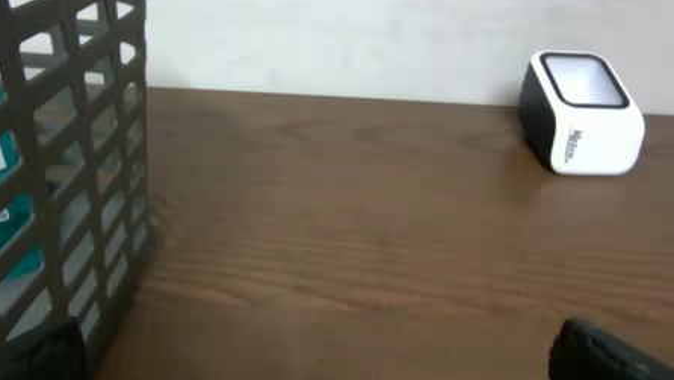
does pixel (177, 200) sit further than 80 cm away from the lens nope
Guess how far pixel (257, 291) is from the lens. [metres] 0.329 m
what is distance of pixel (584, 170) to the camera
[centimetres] 48.9 cm
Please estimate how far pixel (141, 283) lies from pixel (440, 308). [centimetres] 20.0 cm
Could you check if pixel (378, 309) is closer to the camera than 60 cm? yep
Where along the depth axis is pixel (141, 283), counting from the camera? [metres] 0.325 m
